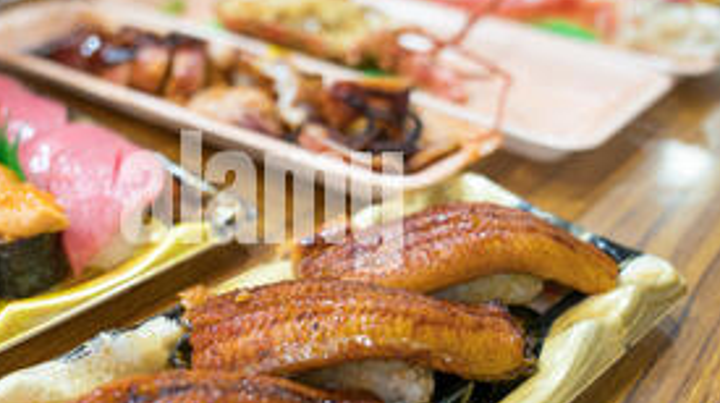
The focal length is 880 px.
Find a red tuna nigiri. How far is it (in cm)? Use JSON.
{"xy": [92, 187], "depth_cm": 29.8}
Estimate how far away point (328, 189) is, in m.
0.338
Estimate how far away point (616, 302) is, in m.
0.262
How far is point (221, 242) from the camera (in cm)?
29.7
